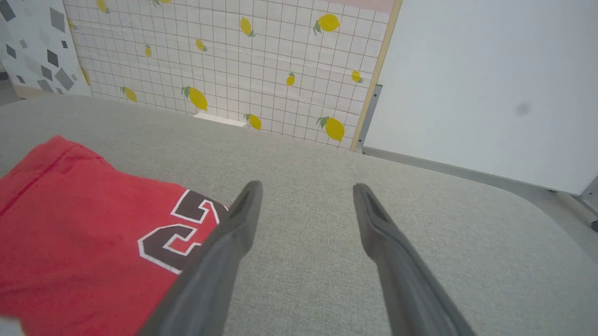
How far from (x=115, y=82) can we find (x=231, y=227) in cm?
116.6

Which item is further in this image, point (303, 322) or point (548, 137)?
point (548, 137)

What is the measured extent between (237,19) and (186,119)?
49.2cm

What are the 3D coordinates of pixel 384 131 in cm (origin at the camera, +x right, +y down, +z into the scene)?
(36.9, -15.1, 96.0)

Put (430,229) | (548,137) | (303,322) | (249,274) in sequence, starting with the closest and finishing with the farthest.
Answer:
(303,322)
(249,274)
(430,229)
(548,137)

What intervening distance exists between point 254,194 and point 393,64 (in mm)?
902

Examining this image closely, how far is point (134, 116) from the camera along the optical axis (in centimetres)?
38.0

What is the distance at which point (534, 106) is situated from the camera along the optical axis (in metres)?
0.796

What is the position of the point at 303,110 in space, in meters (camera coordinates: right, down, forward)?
(0.022, -0.202, 0.813)

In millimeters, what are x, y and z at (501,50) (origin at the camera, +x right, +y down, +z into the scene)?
(687, -397, 736)

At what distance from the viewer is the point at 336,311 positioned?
180mm

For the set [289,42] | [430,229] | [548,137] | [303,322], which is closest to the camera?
[303,322]

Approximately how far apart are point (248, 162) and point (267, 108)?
56.3 cm

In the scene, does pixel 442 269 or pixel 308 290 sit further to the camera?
pixel 442 269

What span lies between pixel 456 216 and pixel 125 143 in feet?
1.515

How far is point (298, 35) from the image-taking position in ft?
2.283

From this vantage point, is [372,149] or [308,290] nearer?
[308,290]

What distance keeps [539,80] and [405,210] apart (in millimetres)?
915

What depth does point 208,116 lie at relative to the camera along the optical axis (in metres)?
0.895

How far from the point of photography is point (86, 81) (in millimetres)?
940

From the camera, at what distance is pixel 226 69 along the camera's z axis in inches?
31.33

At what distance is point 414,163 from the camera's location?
98.8 centimetres

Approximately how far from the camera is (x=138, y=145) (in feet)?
1.010
